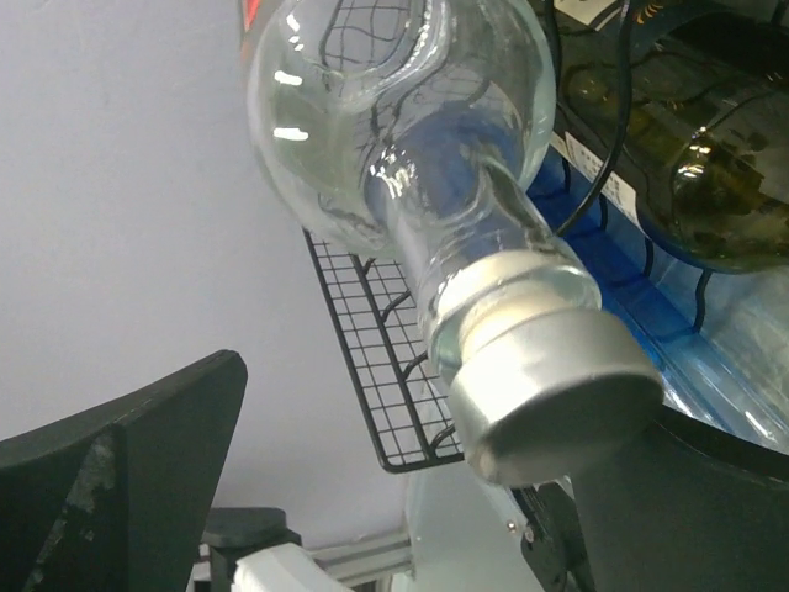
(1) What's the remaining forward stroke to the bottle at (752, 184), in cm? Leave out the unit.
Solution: 4.1
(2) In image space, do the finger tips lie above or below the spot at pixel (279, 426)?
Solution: above
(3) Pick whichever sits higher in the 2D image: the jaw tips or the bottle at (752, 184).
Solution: the bottle at (752, 184)
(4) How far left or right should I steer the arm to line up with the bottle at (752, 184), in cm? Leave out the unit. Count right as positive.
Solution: 10.3
